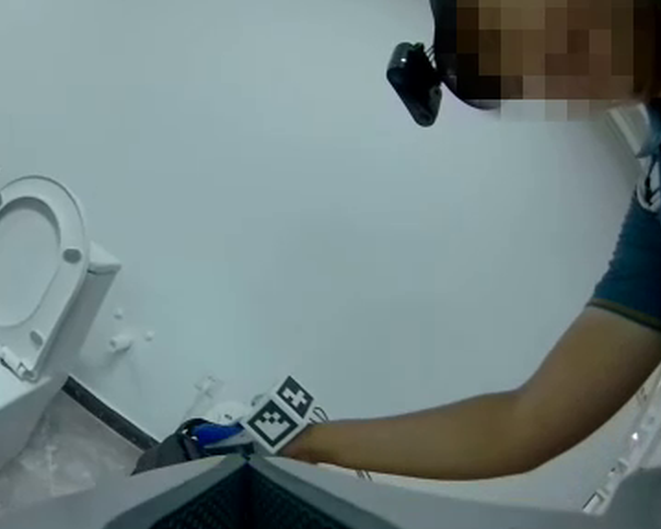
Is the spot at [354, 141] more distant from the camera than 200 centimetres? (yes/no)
no

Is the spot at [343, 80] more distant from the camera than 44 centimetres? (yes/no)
yes

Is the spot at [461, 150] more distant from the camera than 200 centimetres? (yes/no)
no

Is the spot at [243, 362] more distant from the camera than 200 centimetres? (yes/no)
no

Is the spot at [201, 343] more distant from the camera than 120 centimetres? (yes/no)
no

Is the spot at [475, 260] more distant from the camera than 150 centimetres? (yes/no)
no

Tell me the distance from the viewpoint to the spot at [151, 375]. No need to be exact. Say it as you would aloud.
eighty-two centimetres

